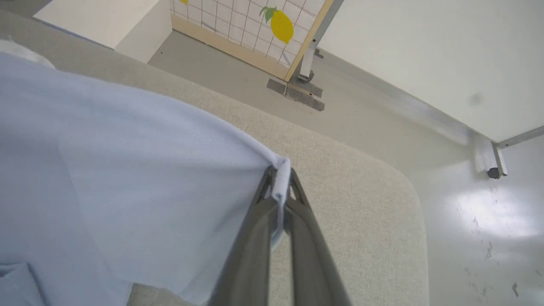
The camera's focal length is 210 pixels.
### What depth does the camera see pixel column 287, row 83 at in mm? Format: JSON
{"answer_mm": 867}

### Could you figure out which of pixel column 485, row 26 and pixel column 439, row 60 is farther away? Format: JSON
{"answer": "pixel column 439, row 60"}

### Give me the depth of pixel column 230, row 19. Give it in mm. Format: JSON
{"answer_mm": 691}

